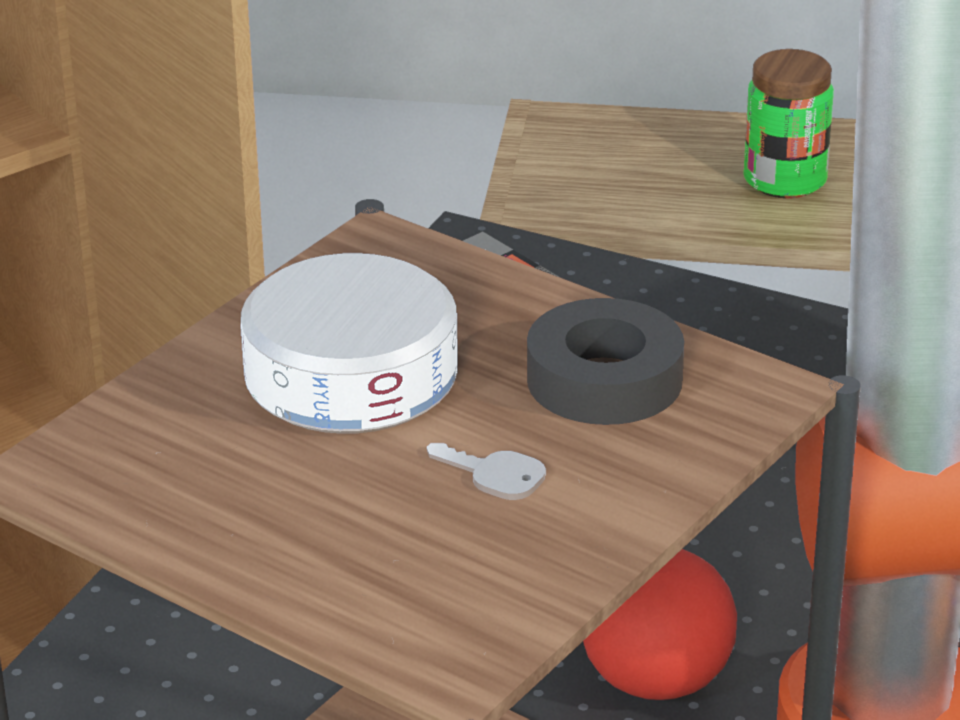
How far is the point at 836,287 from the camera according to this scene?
3.29 meters

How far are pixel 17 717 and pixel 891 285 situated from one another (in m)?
0.48

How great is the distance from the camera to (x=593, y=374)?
1034mm

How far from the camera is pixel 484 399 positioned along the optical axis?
1.05m

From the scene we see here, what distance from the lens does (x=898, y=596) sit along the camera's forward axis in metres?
1.19

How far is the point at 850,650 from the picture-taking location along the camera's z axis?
121.6 centimetres

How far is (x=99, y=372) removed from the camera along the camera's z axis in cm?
244.5

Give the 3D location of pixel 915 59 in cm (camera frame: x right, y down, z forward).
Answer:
(17.5, -12.1, 106.9)

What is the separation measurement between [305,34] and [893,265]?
261.7cm

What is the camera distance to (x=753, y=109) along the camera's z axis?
6.733 feet

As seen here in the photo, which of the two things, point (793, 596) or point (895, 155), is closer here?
point (895, 155)

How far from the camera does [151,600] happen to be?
136.7cm

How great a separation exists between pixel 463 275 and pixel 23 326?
1477mm

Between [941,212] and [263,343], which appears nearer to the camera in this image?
[263,343]

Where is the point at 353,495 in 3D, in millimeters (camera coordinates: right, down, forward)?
(-48, 51, 1001)

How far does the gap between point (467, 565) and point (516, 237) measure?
713 millimetres

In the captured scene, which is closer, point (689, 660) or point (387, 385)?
point (387, 385)
